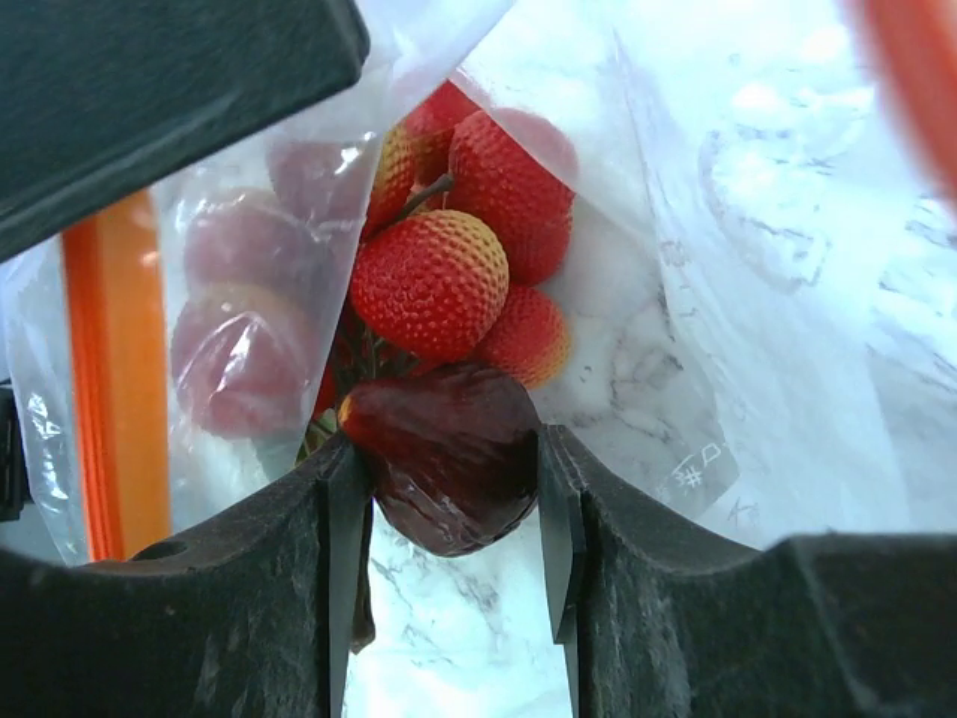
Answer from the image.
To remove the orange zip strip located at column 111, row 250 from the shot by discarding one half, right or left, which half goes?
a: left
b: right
a: left
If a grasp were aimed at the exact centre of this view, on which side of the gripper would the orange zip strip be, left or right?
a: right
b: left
b: left
